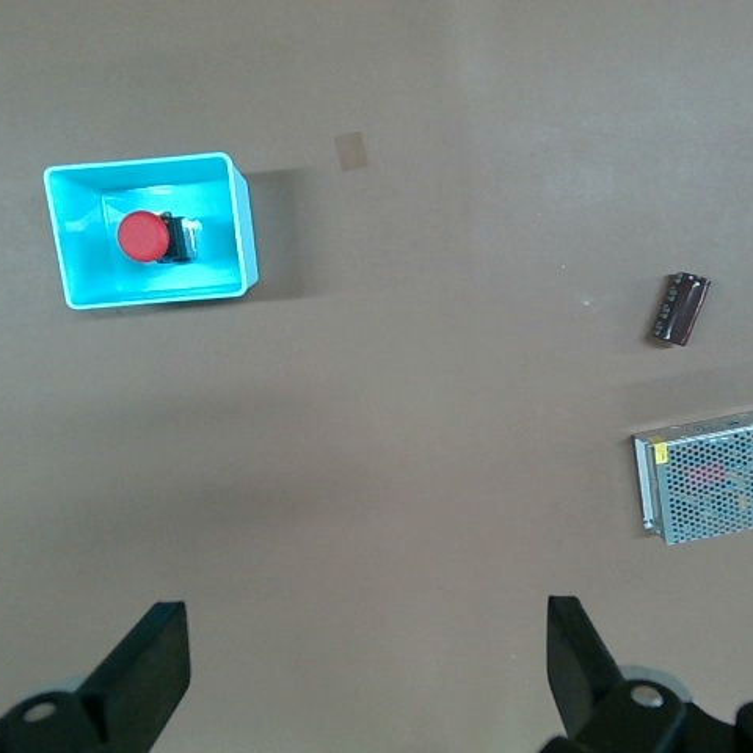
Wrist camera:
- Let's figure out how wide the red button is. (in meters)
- 0.038 m
